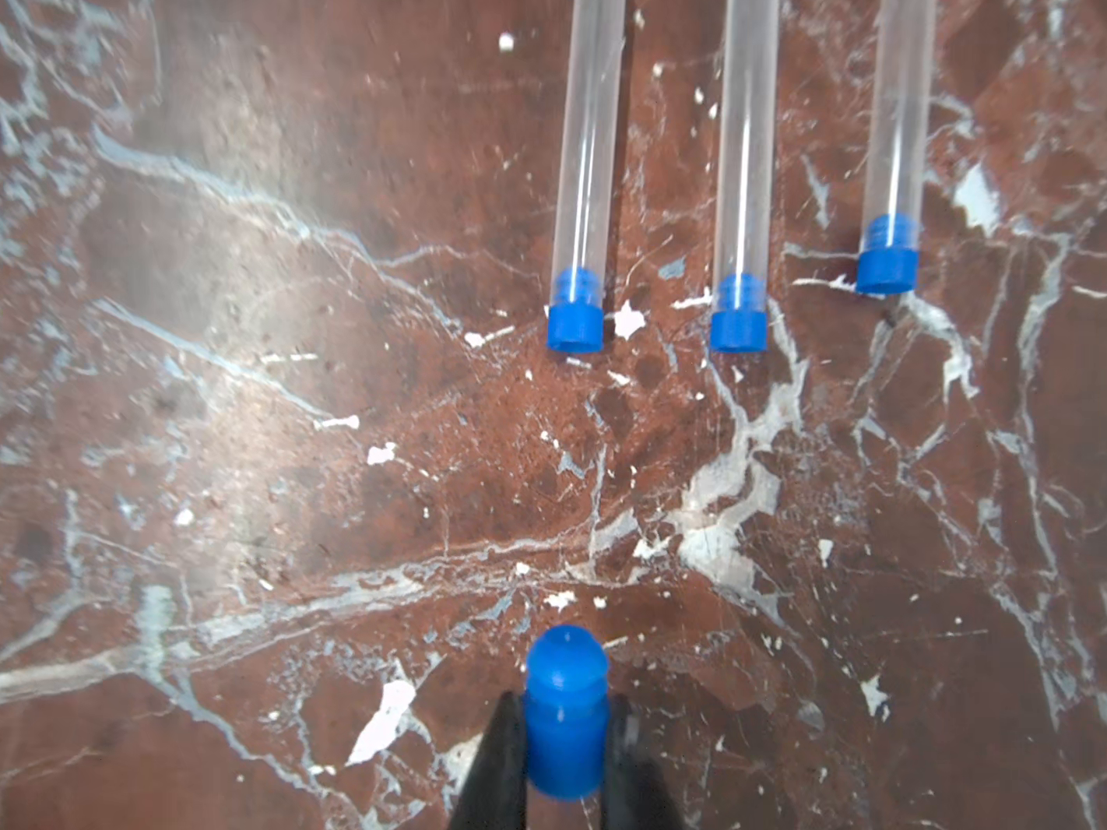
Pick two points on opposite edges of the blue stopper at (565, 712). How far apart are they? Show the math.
True size ≈ 1.4 cm
Opposite edges: (525, 712), (608, 712)
Size in the image = 608 − 525 = 83 px
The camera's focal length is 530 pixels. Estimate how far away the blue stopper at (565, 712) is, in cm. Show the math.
Depth = focal length × true size / size in the image = 530 × 1.4 / 83 = 8.9 cm
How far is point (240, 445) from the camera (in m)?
0.148
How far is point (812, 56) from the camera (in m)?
0.165
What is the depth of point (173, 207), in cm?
14.3
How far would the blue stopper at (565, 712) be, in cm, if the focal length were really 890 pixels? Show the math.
Depth = focal length × true size / size in the image = 890 × 1.4 / 83 = 15.0 cm
